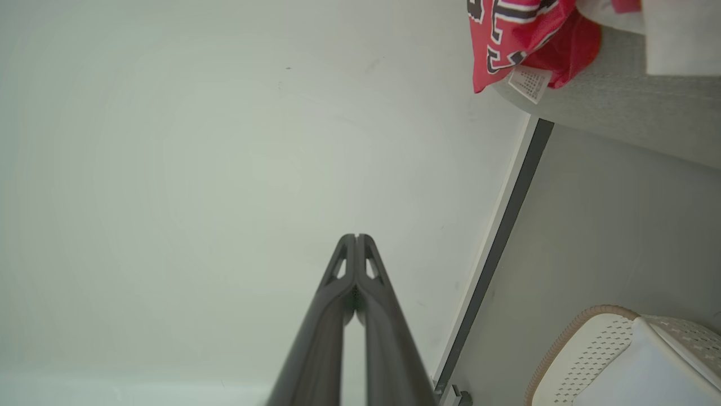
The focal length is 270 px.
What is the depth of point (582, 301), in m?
0.522
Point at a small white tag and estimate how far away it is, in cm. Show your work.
Position in the image: (529, 79)
Edge pixels: (512, 71), (544, 88)
Span in the image = √((544 − 512)² + (88 − 71)²) = 36 px
True span ≈ 2.5 cm
Depth = focal length × true span ÷ span in the image = 270 × 2.5 ÷ 36 = 18.8 cm
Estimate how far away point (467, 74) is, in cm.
54.7
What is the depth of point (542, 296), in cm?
62.4
